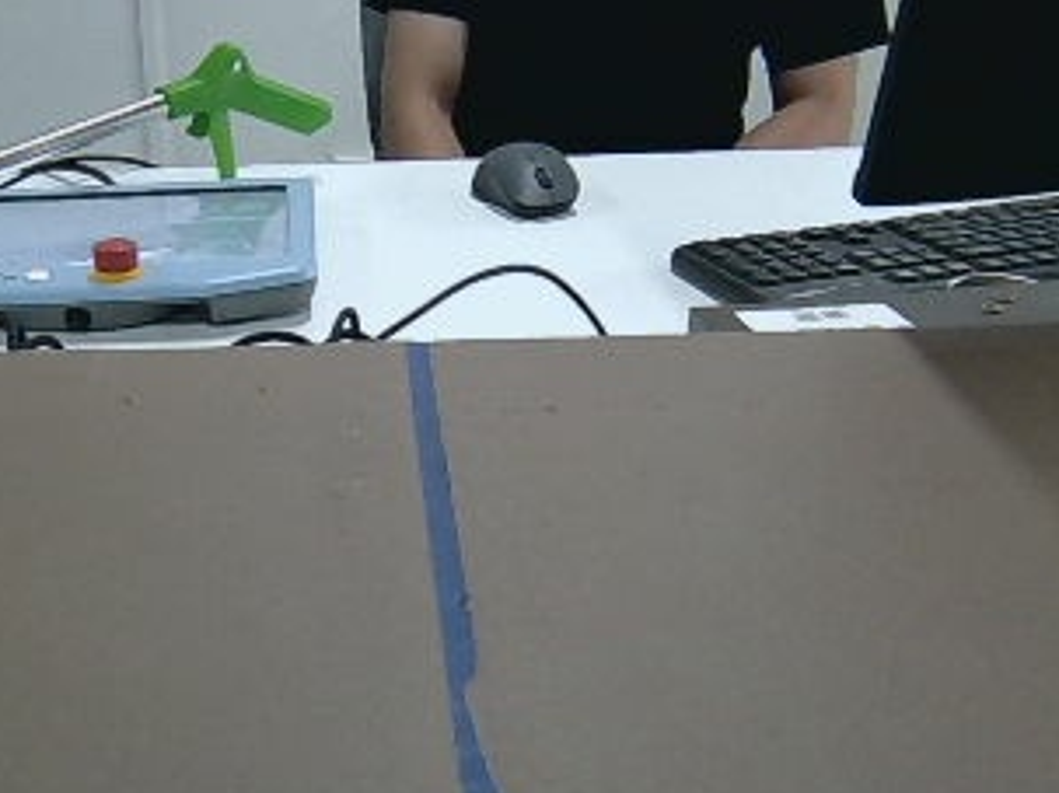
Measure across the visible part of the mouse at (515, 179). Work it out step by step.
Real size ≈ 7.8 cm
Endpoints: (473, 179), (574, 179)
Apparent size = 574 − 473 = 101 px
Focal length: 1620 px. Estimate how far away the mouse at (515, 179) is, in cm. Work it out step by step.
Distance = focal length × real size ÷ apparent size = 1620 × 7.8 ÷ 101 = 125.1 cm
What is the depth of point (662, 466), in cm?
58.3
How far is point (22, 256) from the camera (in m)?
1.05
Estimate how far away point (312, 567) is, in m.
0.52
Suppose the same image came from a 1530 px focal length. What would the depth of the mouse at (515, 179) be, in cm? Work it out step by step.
Distance = focal length × real size ÷ apparent size = 1530 × 7.8 ÷ 101 = 118.2 cm
